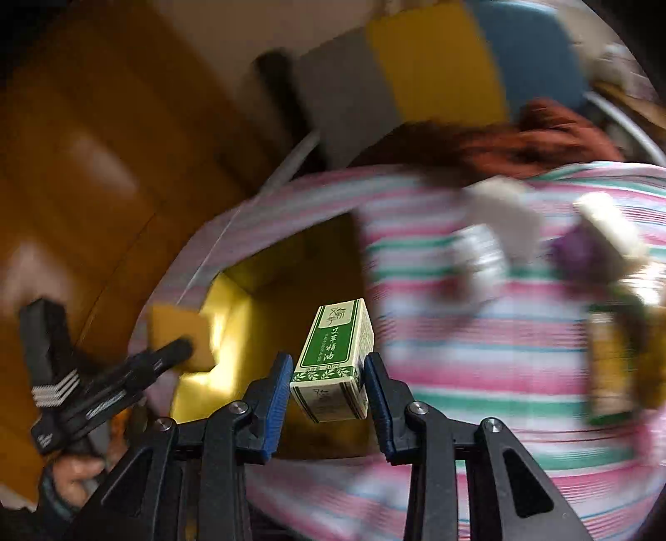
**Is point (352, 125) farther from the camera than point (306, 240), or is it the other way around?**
point (352, 125)

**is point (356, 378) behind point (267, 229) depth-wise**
no

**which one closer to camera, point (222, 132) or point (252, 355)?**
point (252, 355)

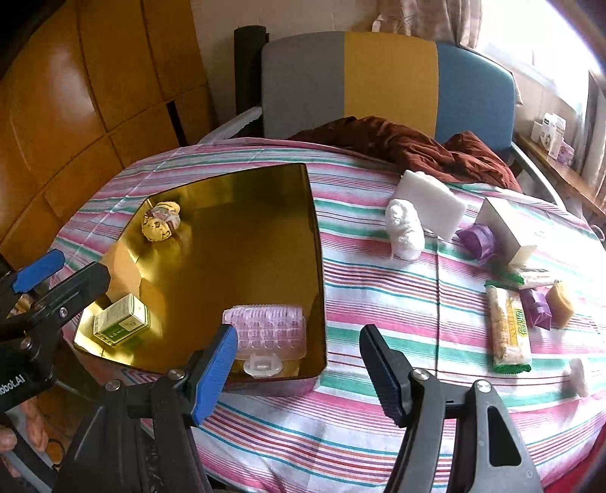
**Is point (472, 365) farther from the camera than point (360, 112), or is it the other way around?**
point (360, 112)

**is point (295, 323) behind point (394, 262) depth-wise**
no

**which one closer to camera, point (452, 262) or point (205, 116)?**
point (452, 262)

